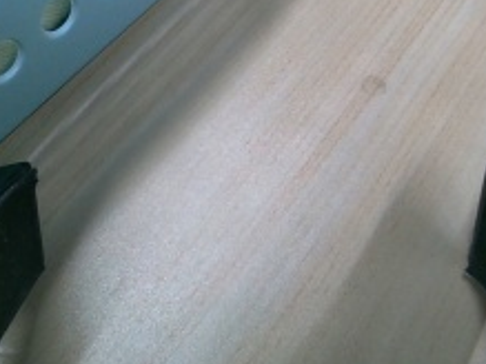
shallower of point [442, 39] and point [23, 49]	point [23, 49]
direct distance point [475, 114]–point [236, 130]	2.3 inches
depth reading for point [156, 63]	4.7 inches
depth reading for point [475, 114]	4.7 inches
point [187, 198] camera depth	4.1 inches
range to point [236, 130]	4.5 inches
